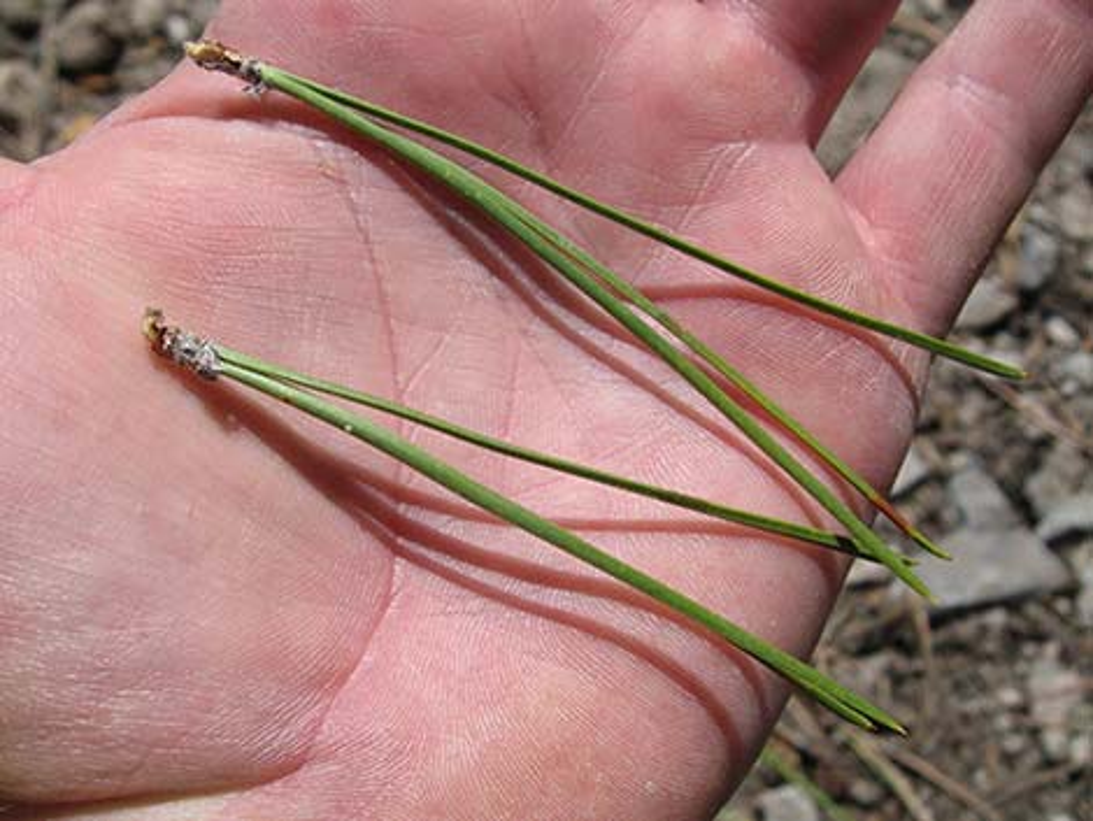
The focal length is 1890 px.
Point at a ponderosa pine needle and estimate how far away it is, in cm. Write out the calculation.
Pixel: (656, 231)
Opposite edges: (259, 63), (1019, 377)
Span in pixels = sqrt((1019 - 259)^2 + (377 - 63)^2) = 822 px
Actual span: about 9.7 cm
Depth = focal length * actual span / span in pixels = 1890 * 9.7 / 822 = 22.3 cm
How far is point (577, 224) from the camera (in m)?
0.236
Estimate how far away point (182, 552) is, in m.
0.202
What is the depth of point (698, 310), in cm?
23.5
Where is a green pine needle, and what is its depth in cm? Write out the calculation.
Pixel: (515, 515)
Opposite edges: (145, 319), (898, 724)
Span in pixels = sqrt((898 - 145)^2 + (724 - 319)^2) = 855 px
Actual span: about 9.5 cm
Depth = focal length * actual span / span in pixels = 1890 * 9.5 / 855 = 21.0 cm
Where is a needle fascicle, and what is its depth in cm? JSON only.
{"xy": [182, 345], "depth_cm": 20.6}
